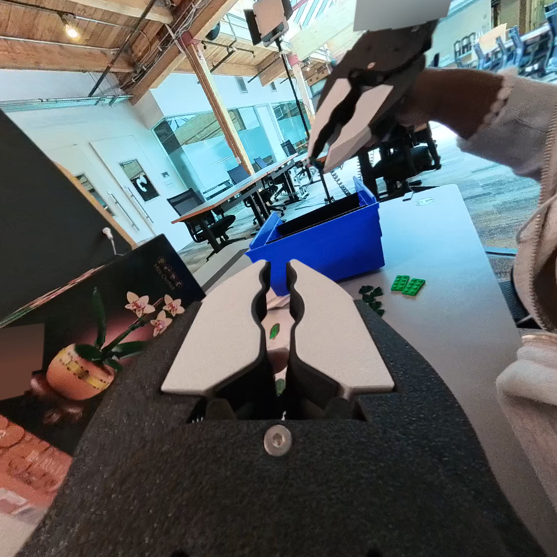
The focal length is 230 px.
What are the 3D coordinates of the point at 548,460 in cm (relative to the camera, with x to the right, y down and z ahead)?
(14.8, 10.0, 12.9)

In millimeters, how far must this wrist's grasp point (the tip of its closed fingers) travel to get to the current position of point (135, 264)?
248

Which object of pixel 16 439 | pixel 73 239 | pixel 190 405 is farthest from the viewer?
pixel 73 239

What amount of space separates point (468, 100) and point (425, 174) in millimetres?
2995

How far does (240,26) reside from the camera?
4666 millimetres

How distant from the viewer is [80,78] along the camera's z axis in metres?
3.954

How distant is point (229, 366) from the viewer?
0.069 metres

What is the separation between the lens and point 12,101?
3.145 metres

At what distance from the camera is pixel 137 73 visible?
4324mm

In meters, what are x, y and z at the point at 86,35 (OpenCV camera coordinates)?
(-2.864, -3.619, 3.477)

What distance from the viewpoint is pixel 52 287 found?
32.7cm

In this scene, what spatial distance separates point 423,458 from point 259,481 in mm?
33

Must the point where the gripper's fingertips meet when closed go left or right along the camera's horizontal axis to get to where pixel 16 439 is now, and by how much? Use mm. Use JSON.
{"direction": "left", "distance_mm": 232}

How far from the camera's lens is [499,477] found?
14.4 centimetres

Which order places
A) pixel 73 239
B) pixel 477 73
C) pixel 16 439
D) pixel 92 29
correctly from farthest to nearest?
pixel 92 29 → pixel 73 239 → pixel 477 73 → pixel 16 439

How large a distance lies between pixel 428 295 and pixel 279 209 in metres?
3.950

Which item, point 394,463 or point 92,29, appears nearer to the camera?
point 394,463

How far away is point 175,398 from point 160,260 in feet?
1.028

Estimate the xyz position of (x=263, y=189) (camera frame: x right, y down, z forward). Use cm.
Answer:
(-23.8, -141.5, 371.8)

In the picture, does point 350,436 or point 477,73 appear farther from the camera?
point 477,73

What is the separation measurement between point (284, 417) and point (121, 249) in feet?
1.231

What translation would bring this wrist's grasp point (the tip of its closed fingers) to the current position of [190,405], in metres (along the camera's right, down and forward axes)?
(-0.023, 0.042, -0.084)

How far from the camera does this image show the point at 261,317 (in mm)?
104

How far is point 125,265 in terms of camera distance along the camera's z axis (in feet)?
0.974

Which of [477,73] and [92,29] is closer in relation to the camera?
[477,73]

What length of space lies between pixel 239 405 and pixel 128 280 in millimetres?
289

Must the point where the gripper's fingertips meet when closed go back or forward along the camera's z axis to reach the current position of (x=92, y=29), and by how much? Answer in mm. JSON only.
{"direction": "forward", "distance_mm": 3287}
